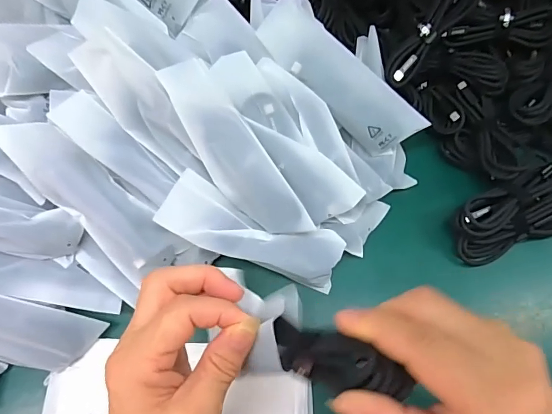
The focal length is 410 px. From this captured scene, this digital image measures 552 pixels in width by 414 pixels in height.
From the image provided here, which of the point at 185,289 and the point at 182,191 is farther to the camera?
the point at 182,191

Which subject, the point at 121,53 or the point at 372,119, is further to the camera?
the point at 372,119

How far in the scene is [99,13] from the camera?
30.3cm

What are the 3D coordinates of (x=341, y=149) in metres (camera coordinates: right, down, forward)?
(0.055, -0.048, 0.343)

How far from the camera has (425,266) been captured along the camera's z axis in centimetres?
36.8

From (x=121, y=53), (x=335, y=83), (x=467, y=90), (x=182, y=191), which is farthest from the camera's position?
(x=467, y=90)

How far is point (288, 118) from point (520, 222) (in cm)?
21.9

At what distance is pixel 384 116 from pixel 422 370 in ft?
0.773

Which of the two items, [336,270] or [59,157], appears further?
[336,270]

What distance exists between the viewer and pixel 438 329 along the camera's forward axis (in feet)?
0.562

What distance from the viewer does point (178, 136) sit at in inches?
12.06

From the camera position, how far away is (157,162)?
0.320m

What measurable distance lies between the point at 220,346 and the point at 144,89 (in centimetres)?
18.2

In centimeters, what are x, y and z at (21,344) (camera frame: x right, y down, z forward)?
(-18.8, 10.2, 31.3)

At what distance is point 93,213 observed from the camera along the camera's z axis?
316 millimetres

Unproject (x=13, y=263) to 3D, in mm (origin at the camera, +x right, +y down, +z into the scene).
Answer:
(-198, 43, 321)

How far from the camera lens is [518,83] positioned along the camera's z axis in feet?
1.231

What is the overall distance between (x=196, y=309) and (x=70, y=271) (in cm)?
17.7

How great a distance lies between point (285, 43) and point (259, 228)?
152 millimetres

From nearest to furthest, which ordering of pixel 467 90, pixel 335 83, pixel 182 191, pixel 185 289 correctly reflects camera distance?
pixel 185 289 → pixel 182 191 → pixel 335 83 → pixel 467 90

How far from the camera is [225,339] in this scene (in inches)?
8.36

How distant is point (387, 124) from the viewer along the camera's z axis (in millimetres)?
352

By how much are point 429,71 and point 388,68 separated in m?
0.051
